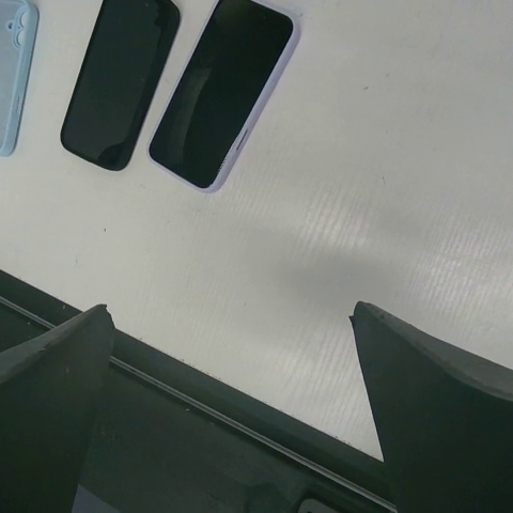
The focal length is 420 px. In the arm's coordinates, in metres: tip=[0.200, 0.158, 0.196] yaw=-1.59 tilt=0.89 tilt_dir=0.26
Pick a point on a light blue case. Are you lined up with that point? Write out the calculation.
Light blue case: pixel (5, 24)
Going straight down, the gripper lands at: (313, 274)
Gap right in the image ~ -0.305 m
Gap up in the image ~ 0.245 m
Image right, in the arm's axes = (cos(yaw), sin(yaw)) = (cos(-1.59), sin(-1.59)) = (-0.019, -1.000)
Image up, in the arm's axes = (-sin(yaw), cos(yaw)) = (1.000, -0.019)
Move = gap right * image right + gap up * image up = -0.305 * (-0.019, -1.000) + 0.245 * (1.000, -0.019) = (0.251, 0.300) m
Target = tip + move = (0.200, 0.158) + (0.251, 0.300) = (0.451, 0.458) m
Length of the move = sqrt(0.251**2 + 0.300**2) = 0.391 m
Lined up (within 0.02 m)? 0.391 >= 0.02, so no
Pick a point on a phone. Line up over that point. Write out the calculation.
Phone: pixel (134, 34)
Going straight down, the gripper lands at: (313, 274)
Gap right in the image ~ -0.152 m
Gap up in the image ~ 0.204 m
Image right, in the arm's axes = (cos(yaw), sin(yaw)) = (cos(-1.59), sin(-1.59)) = (-0.019, -1.000)
Image up, in the arm's axes = (-sin(yaw), cos(yaw)) = (1.000, -0.019)
Move = gap right * image right + gap up * image up = -0.152 * (-0.019, -1.000) + 0.204 * (1.000, -0.019) = (0.207, 0.148) m
Target = tip + move = (0.200, 0.158) + (0.207, 0.148) = (0.407, 0.306) m
Length of the move = sqrt(0.207**2 + 0.148**2) = 0.254 m
Lined up to begin with (within 0.02 m)? 0.254 >= 0.02, so no
